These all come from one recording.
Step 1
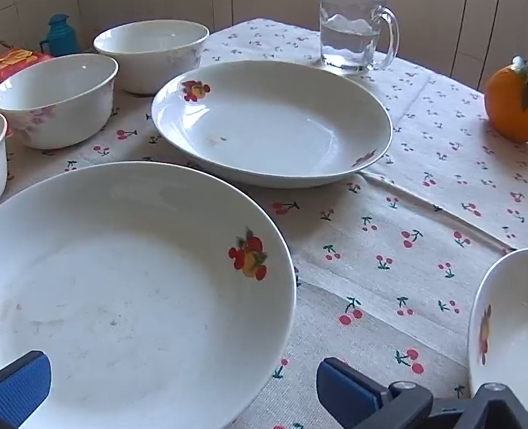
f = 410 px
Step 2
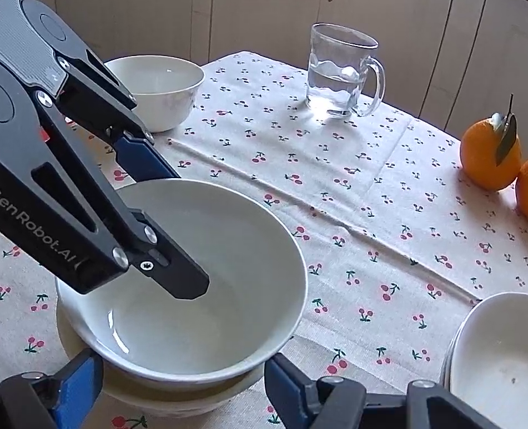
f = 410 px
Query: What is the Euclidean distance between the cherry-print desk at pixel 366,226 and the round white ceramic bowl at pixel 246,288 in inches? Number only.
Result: 7.3
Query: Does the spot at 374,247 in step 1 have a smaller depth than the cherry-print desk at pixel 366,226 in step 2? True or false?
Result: true
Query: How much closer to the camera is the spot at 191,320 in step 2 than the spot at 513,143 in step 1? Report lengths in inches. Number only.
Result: 8.3
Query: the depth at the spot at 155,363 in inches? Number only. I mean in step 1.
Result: 7.0
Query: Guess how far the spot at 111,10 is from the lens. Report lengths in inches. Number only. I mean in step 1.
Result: 62.7
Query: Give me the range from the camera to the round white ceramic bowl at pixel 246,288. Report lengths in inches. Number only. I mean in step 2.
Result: 7.3
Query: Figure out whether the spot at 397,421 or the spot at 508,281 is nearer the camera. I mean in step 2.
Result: spot at 397,421
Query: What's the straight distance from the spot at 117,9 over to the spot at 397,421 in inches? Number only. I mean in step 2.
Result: 68.9
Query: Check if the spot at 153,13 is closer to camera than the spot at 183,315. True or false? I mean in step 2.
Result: false
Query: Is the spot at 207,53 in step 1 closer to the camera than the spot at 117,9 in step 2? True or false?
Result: true
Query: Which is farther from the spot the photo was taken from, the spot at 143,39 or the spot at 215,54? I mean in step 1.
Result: spot at 215,54
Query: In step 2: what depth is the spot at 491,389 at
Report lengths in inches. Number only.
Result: 8.7
